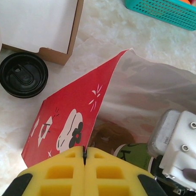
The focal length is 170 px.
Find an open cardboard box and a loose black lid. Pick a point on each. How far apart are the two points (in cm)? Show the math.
Open cardboard box: pixel (39, 15), depth ≈ 38.0 cm
Loose black lid: pixel (23, 75), depth ≈ 33.3 cm
Offset in the image plane ≈ 14.2 cm
Depth offset = 38.0 - 33.3 = 4.7 cm
Total distance = √(offset in the image plane² + depth offset²) = √(14.2² + 4.7²) = 15.0 cm
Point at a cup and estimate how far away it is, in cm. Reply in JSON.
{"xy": [134, 155], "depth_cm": 23.1}
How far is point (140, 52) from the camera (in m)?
0.482
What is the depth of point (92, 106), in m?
0.109
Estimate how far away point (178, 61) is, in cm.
53.0
